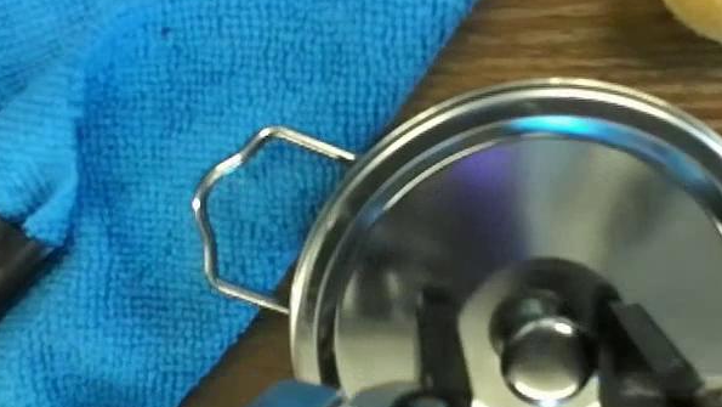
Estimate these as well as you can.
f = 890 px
Operator: in the picture how much farther away the round knob seen at x=546, y=362 is than the surface at x=718, y=402
(Unit: centimetres) Just the number.
Robot: 4.1
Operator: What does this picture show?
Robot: It shows a lidded metal pot beside a blue textured cloth on a brown wood-grain surface, seen from above.
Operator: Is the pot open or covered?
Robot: The pot is covered.
Operator: Is distance camera to the silver lid seen at x=649, y=232 smaller than 30 cm? Return a boolean.
Robot: true
Operator: Can you measure the round knob seen at x=546, y=362 to the silver lid seen at x=649, y=232? (Unit: centimetres) Just the number.
Robot: 3.3
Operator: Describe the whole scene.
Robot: A shiny metal pot with a lid and a wire side handle sits on a brown wood-grain surface. A bright blue cloth is spread out to its left, and part of a yellowish object shows in the top right corner. Dark gripper parts are visible at the bottom of the view, close to the lid's knob.
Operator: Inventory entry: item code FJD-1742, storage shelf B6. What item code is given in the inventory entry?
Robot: The item code is FJD-1742.
